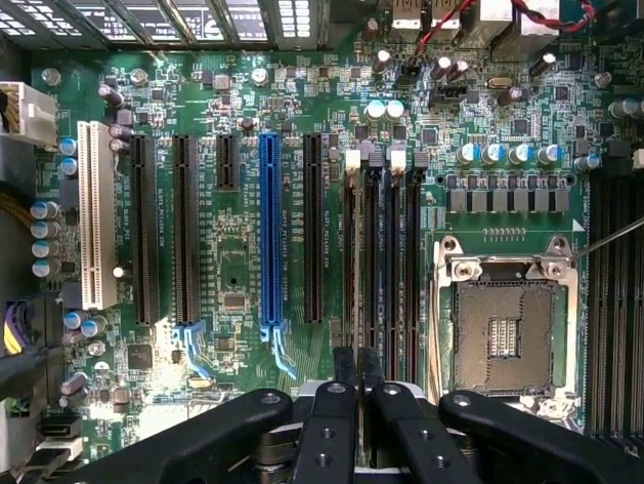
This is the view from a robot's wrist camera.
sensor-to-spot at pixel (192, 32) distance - 7 in.
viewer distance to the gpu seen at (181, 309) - Not in view.
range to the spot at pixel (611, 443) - 8 in.
